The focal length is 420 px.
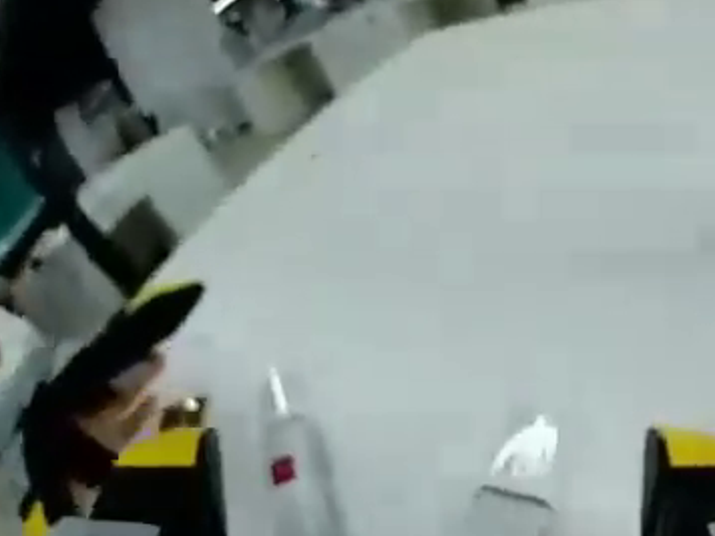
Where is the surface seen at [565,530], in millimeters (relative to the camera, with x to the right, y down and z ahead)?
(76, 106, 130)

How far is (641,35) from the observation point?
1.370 feet

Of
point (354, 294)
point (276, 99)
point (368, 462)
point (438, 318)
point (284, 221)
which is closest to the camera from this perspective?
point (368, 462)

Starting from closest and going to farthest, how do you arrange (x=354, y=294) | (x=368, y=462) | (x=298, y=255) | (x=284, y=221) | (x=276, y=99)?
(x=368, y=462), (x=354, y=294), (x=298, y=255), (x=284, y=221), (x=276, y=99)

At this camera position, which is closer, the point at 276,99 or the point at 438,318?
the point at 438,318

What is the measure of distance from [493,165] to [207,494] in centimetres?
32.8

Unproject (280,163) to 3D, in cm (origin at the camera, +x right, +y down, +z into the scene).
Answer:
(-12.1, -15.7, 63.2)

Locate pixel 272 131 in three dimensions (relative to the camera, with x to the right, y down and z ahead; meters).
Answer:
(-0.816, -1.232, 3.734)

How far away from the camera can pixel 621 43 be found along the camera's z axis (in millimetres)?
423

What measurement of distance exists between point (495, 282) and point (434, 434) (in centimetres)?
10.1

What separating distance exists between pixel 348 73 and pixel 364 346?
9.599 ft

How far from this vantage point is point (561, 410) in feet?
0.550

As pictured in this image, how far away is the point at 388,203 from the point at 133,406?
0.883ft

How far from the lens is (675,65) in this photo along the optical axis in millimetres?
324

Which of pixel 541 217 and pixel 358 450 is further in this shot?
pixel 541 217

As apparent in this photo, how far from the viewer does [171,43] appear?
3.892m

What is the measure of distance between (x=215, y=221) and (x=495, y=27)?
2.132ft

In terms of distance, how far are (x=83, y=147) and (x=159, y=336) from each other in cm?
544.0

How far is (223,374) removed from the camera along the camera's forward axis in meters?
0.317

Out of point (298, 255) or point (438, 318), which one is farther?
point (298, 255)

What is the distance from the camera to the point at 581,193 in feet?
0.856

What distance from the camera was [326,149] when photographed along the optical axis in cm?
57.2

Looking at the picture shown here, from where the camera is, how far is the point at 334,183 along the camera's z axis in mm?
470
